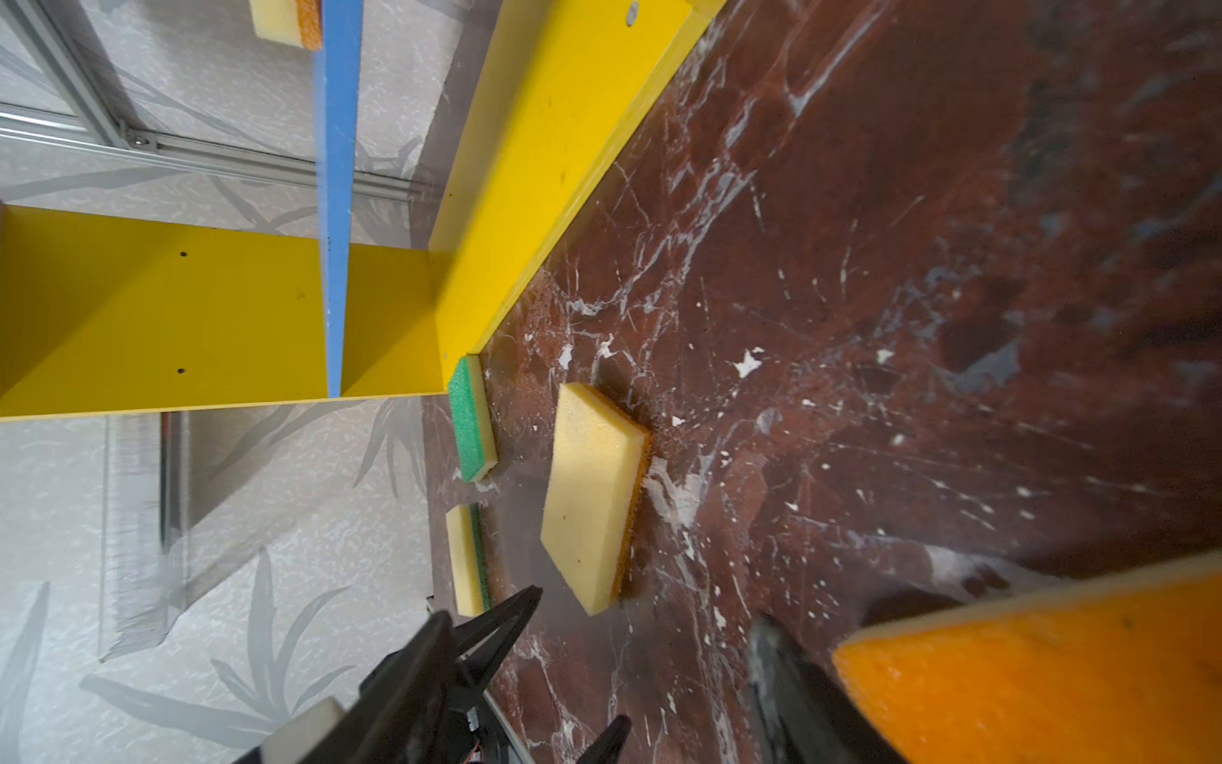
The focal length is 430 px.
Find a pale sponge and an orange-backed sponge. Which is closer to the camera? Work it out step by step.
Pale sponge: at (600, 449), depth ≈ 24.0 cm
Orange-backed sponge: at (282, 30), depth ≈ 16.4 cm
Depths: 16.4 < 24.0
Closer to the camera: orange-backed sponge
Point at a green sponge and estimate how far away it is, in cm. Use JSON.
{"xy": [468, 402], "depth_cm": 45.8}
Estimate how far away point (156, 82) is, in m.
0.555
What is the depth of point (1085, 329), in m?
0.100
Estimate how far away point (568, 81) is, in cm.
26.7
